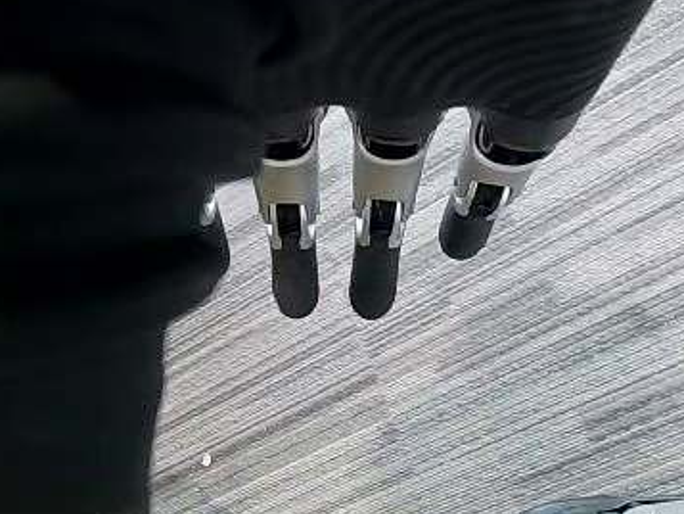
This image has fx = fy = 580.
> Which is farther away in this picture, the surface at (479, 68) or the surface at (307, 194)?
The surface at (307, 194).
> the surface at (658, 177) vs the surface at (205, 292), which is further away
The surface at (658, 177).
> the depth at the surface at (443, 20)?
7.0 centimeters.
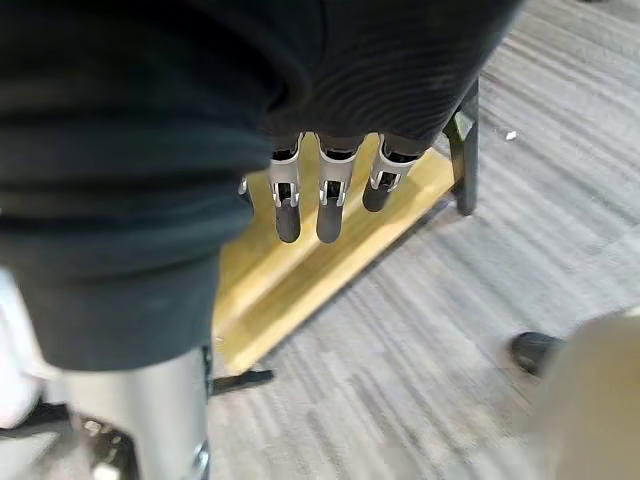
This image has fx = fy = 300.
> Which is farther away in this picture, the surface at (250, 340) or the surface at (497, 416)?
The surface at (250, 340).
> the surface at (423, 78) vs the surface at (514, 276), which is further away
The surface at (514, 276).
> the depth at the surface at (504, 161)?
52.8 centimeters.
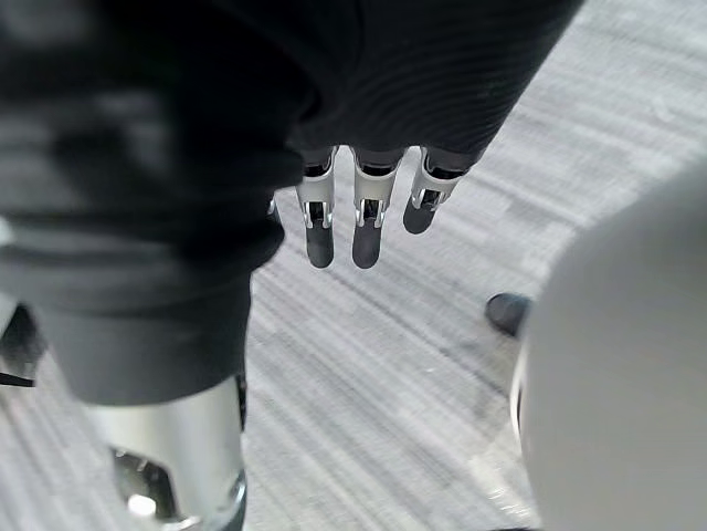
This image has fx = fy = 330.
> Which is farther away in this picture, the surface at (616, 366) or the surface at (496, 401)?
The surface at (496, 401).
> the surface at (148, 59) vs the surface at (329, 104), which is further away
The surface at (329, 104).
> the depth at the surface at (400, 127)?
7.4 centimeters.
